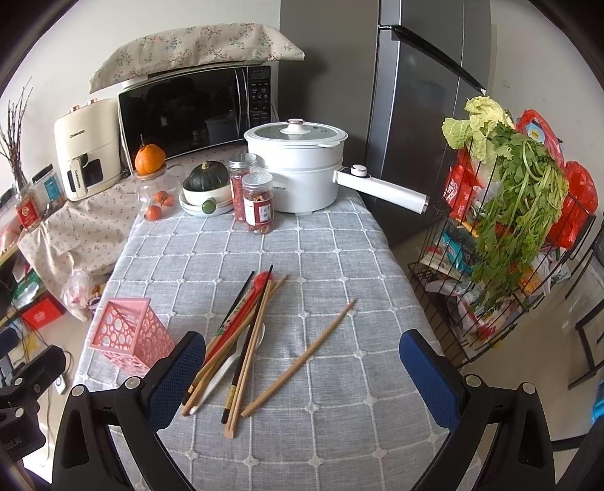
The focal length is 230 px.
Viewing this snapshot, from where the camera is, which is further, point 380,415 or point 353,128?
point 353,128

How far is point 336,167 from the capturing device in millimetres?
468

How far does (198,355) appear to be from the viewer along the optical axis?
9.8 centimetres

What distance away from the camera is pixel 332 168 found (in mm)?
461

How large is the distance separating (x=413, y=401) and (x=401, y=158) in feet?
2.067

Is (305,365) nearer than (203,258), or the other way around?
(305,365)

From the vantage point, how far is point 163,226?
1.588 feet

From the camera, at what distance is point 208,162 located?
47.5 centimetres

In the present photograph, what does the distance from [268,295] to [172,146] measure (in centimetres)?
51.8

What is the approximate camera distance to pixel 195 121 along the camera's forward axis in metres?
0.504

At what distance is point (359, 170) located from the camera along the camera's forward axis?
1.464 feet

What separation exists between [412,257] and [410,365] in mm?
876

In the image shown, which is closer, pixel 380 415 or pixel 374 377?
pixel 380 415

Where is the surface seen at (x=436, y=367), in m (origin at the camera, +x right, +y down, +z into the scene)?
(0.050, 0.038, 0.071)

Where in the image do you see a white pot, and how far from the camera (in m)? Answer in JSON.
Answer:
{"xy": [298, 170], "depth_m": 0.433}

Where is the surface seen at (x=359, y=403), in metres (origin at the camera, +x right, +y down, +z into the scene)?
(0.068, 0.166, 0.241)

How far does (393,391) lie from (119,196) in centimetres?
81.5

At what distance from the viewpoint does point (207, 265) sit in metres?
0.403
